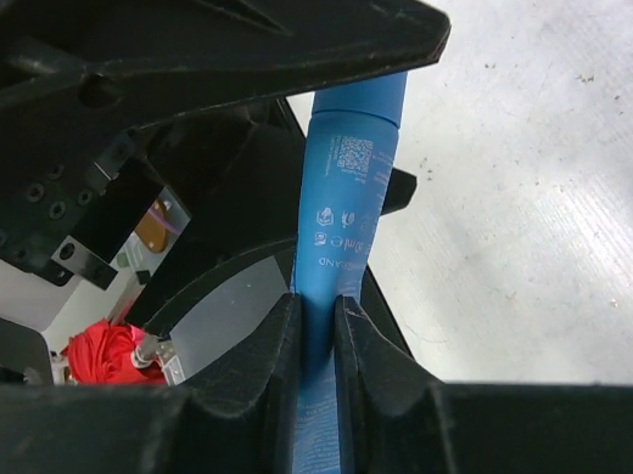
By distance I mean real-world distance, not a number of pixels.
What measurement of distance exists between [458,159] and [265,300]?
1.129ft

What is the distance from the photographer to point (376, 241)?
506mm

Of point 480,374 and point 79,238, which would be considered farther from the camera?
point 480,374

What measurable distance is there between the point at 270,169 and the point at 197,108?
0.288 ft

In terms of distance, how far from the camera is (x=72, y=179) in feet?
0.446

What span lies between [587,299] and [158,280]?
0.313 m

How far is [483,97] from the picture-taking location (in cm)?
40.3

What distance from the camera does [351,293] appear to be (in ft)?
0.473

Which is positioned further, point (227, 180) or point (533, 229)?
point (533, 229)

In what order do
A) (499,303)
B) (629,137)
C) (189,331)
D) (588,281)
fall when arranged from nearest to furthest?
(629,137) → (588,281) → (499,303) → (189,331)

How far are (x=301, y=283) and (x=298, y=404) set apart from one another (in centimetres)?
3.5

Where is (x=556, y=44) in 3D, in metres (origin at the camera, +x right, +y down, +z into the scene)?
(0.181, -0.145, 0.356)

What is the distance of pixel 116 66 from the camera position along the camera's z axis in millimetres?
100

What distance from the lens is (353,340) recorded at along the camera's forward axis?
0.335ft

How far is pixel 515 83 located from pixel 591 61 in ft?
0.186

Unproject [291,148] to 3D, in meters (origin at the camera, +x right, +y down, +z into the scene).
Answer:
(-0.010, -0.037, 0.203)

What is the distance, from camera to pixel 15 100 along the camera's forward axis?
9.5 centimetres

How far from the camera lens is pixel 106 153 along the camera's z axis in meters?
0.143

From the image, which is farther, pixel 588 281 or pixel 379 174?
pixel 588 281

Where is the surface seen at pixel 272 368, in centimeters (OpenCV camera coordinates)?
(-0.8, 2.4, 8.6)

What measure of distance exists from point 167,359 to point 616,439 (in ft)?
3.183

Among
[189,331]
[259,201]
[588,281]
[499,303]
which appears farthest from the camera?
[189,331]

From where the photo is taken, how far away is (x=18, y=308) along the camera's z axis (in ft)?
0.520
